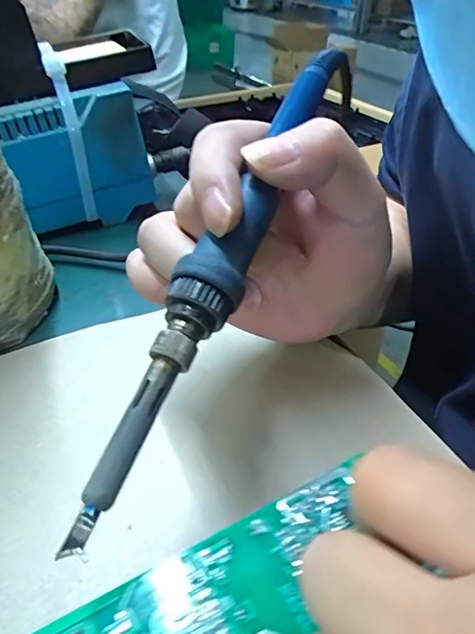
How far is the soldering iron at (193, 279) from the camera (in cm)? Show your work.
Edges: (337, 48), (58, 558)
True size across the view: about 18.8 cm
Apparent size = sqrt((337 - 58)^2 + (558 - 48)^2) = 581 px
Focal length: about 480 px
Depth = focal length * true size / apparent size = 480 * 18.8 / 581 = 15.5 cm
